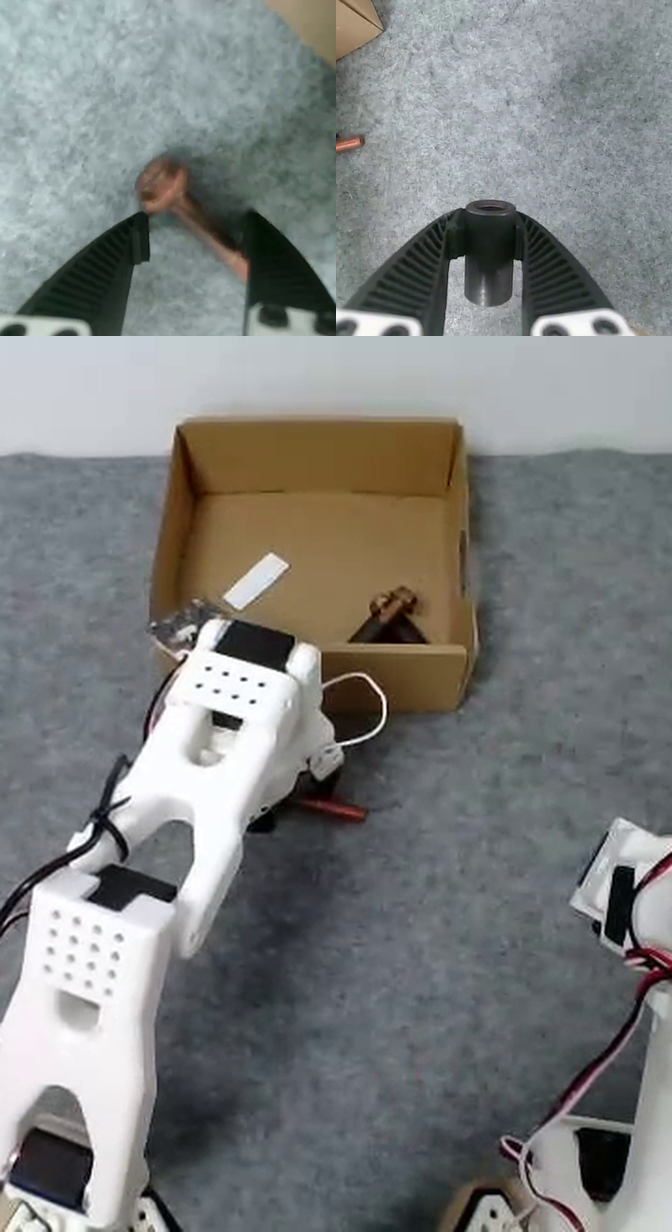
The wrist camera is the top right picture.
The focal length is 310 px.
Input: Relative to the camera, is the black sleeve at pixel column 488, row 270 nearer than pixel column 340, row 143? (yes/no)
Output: Yes
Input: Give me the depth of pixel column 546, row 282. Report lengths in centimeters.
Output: 9 cm
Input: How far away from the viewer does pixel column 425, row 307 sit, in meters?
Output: 0.08 m
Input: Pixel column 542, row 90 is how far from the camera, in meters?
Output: 0.25 m
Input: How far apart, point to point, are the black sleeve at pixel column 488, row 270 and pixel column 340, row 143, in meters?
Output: 0.21 m
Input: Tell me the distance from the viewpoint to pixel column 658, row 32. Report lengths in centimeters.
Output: 24 cm
